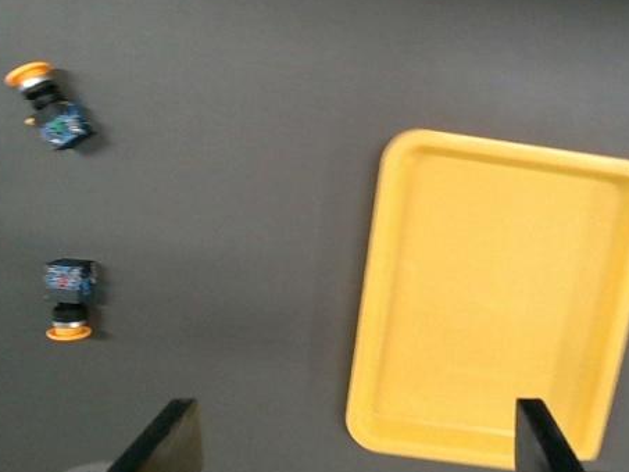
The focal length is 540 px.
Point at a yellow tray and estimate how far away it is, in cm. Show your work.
Position in the image: (507, 257)
Endpoints: (478, 464), (525, 144)
Size in pixels = √((525 − 478)² + (464 − 144)²) = 323 px
Real size ≈ 33.2 cm
Depth = focal length × real size / size in pixels = 540 × 33.2 / 323 = 55.5 cm
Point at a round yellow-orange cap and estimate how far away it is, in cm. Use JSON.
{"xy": [32, 70], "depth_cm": 49.3}
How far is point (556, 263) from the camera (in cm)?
54.3
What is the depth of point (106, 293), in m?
0.558
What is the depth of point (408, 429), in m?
0.571
